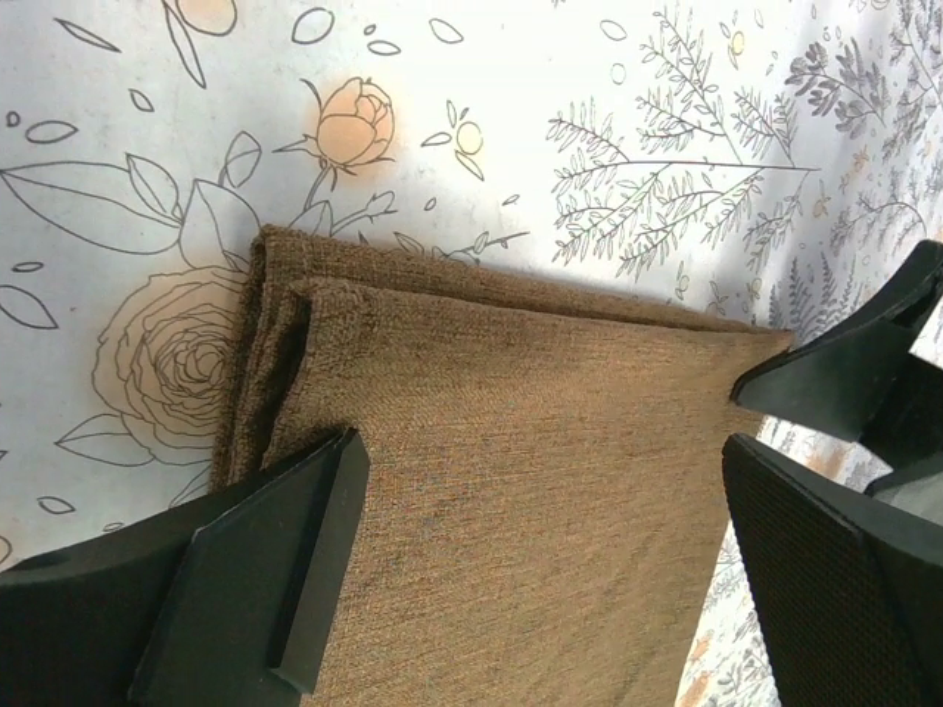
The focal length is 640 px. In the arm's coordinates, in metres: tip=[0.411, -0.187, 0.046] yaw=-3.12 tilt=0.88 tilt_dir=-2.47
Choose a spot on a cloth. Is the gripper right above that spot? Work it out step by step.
Cloth: at (532, 394)
Going straight down, the gripper lands at: (459, 399)
Error right in the image ~ 0.027 m
Error up in the image ~ -0.008 m
Image right, in the arm's axes = (cos(yaw), sin(yaw)) = (cos(-3.12), sin(-3.12)) = (-1.000, -0.022)
Image up, in the arm's axes = (-sin(yaw), cos(yaw)) = (0.022, -1.000)
Move = error right * image right + error up * image up = 0.027 * (-1.000, -0.022) + (-0.008) * (0.022, -1.000) = (-0.027, 0.007) m
Goal = tip + move = (0.411, -0.187) + (-0.027, 0.007) = (0.384, -0.180) m
Distance to move = sqrt((-0.027)**2 + 0.007**2) = 0.028 m
Lined up (within 0.02 m)? 0.028 >= 0.02, so no
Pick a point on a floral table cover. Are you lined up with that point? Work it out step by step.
Floral table cover: at (679, 153)
Going straight down, the gripper lands at: (459, 399)
Error right in the image ~ 0.094 m
Error up in the image ~ 0.058 m
Image right, in the arm's axes = (cos(yaw), sin(yaw)) = (cos(-3.12), sin(-3.12)) = (-1.000, -0.022)
Image up, in the arm's axes = (-sin(yaw), cos(yaw)) = (0.022, -1.000)
Move = error right * image right + error up * image up = 0.094 * (-1.000, -0.022) + 0.058 * (0.022, -1.000) = (-0.093, -0.060) m
Goal = tip + move = (0.411, -0.187) + (-0.093, -0.060) = (0.318, -0.247) m
Distance to move = sqrt((-0.093)**2 + (-0.060)**2) = 0.111 m
Lined up (within 0.02 m)? 0.111 >= 0.02, so no
